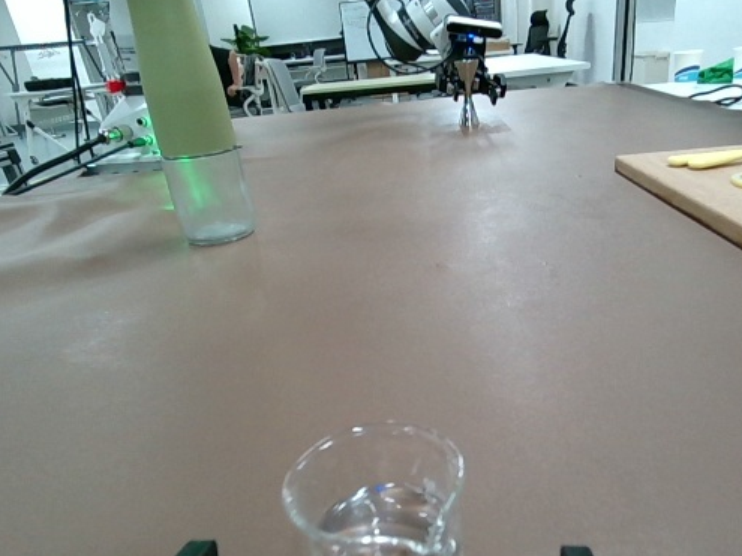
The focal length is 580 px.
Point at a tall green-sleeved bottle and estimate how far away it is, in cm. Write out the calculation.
Location: (177, 66)
Opposite edges: (152, 119), (225, 100)
Size in pixels = sqrt((225 - 152)^2 + (119 - 100)^2) = 75 px
Actual size ≈ 6.6 cm
Depth = focal length * actual size / size in pixels = 580 * 6.6 / 75 = 51.0 cm
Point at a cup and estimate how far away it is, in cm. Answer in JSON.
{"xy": [371, 493], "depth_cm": 21.5}
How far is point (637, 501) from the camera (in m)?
0.218
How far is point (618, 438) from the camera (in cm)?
25.2
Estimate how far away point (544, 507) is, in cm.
22.0
